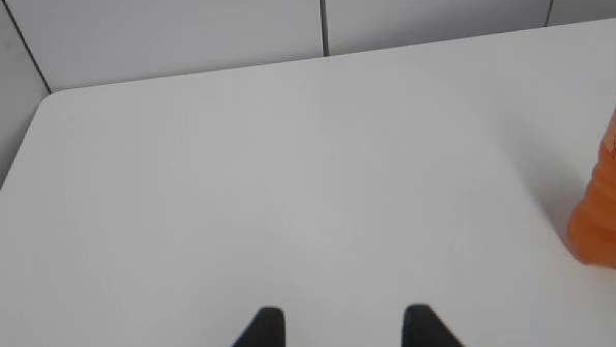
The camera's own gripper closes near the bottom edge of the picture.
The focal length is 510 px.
The approach depth from the fingertips to the bottle at x=608, y=224 is about 271 millimeters.
I need to move sideways to line up with the bottle at x=608, y=224, and the move is 213 millimeters to the right.
